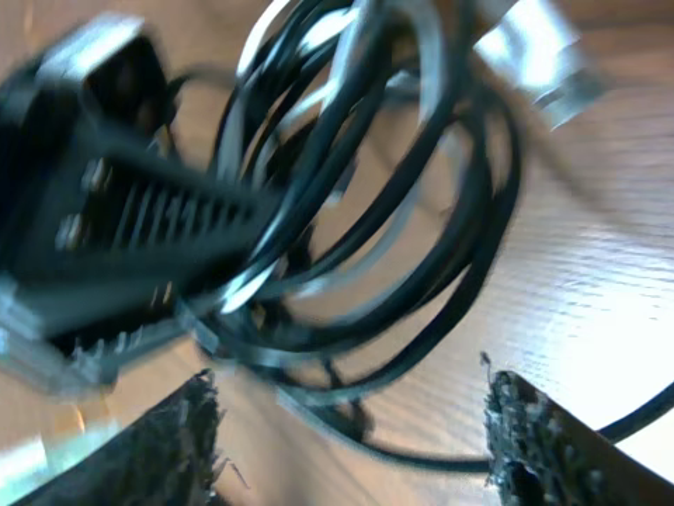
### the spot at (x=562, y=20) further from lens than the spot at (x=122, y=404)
No.

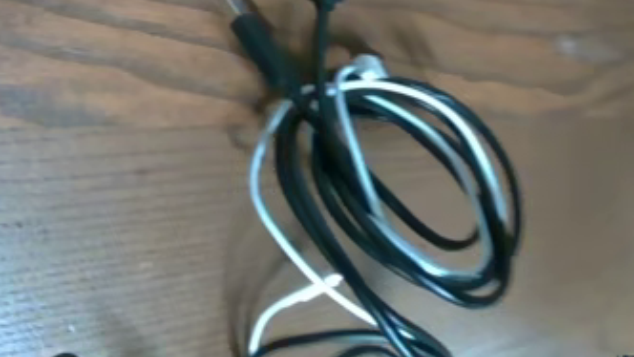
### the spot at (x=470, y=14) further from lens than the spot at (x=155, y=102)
Yes.

